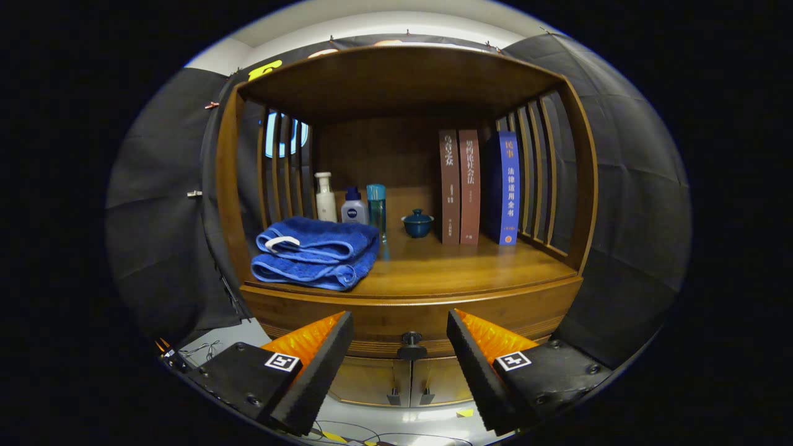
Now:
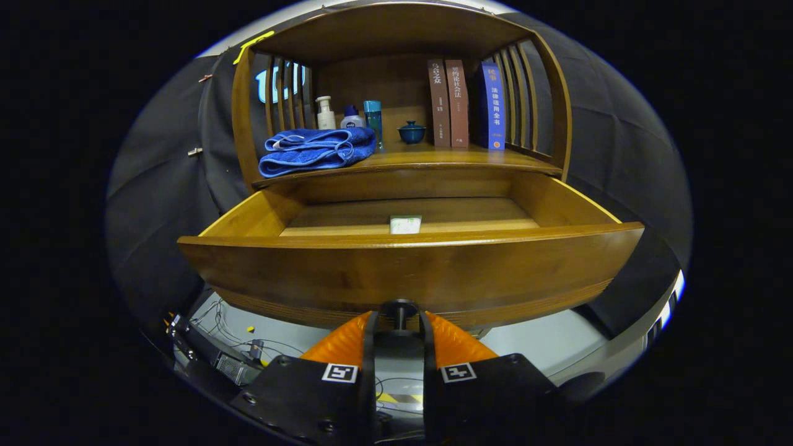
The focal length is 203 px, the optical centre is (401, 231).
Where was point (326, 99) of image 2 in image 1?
[326, 176]
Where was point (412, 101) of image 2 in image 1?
[420, 180]
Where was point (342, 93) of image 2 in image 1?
[345, 163]
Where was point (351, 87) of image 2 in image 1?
[354, 155]
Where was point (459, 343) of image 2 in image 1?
on the gripper
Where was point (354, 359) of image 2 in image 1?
on the gripper
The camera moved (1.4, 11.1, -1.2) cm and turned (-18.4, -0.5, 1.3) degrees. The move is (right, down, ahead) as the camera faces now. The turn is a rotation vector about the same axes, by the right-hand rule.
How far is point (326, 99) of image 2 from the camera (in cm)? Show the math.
Match in image 1: (326, 176)
Lens distortion: too large to triangulate
Depth ≈ 36.1 cm
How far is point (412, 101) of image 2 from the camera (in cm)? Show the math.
Match in image 1: (420, 180)
Lens distortion: too large to triangulate
Depth ≈ 46.4 cm
